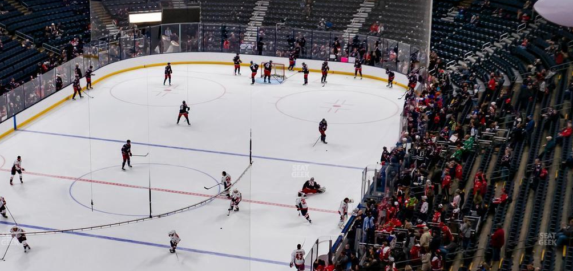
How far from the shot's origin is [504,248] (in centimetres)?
2269

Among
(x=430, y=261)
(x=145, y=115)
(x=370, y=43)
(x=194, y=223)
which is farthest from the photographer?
(x=370, y=43)

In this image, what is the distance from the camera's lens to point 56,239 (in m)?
26.7

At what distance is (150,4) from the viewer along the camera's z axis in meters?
46.0

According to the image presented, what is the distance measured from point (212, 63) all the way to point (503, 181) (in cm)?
2274

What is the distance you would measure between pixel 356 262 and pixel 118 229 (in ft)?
24.7

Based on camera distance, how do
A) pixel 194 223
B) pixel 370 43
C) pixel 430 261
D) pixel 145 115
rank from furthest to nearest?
1. pixel 370 43
2. pixel 145 115
3. pixel 194 223
4. pixel 430 261

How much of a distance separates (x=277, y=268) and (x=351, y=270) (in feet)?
9.47

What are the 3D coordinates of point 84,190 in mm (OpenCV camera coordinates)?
(-6242, 1687, 30397)

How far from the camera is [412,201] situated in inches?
1035

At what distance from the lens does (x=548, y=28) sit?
42.1 metres

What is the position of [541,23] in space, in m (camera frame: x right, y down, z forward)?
(10.26, -4.52, 42.82)

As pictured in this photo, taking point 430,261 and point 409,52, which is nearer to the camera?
point 430,261

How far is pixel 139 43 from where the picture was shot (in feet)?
151

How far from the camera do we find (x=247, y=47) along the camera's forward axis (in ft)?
156

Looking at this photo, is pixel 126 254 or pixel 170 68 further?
pixel 170 68

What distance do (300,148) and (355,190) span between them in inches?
176

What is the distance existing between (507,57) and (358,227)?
688 inches

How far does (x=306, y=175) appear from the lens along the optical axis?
32344 mm

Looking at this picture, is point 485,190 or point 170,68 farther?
point 170,68

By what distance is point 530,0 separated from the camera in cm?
4626

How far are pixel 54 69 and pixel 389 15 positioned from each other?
1594 centimetres

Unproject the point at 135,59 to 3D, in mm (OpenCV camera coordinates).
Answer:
(-7012, -3574, 46093)
